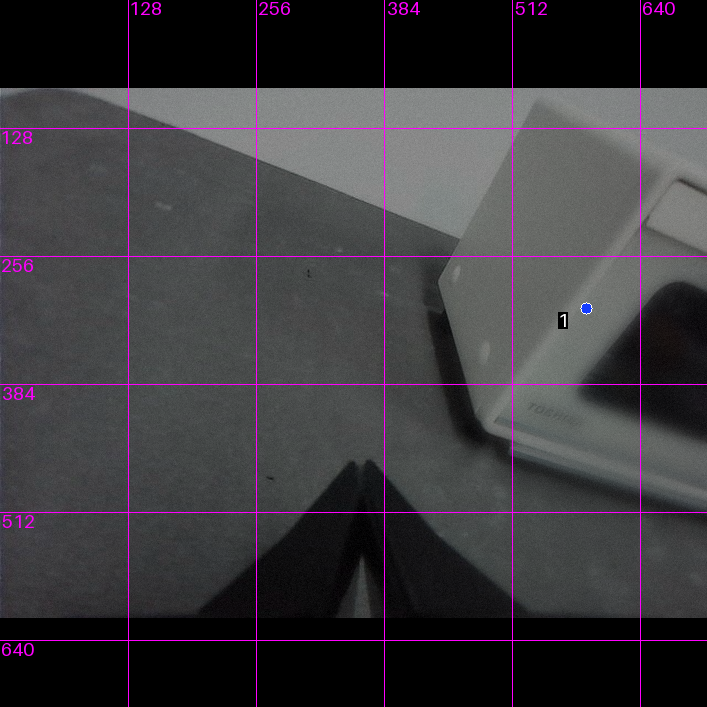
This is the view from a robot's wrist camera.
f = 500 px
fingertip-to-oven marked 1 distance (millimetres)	205
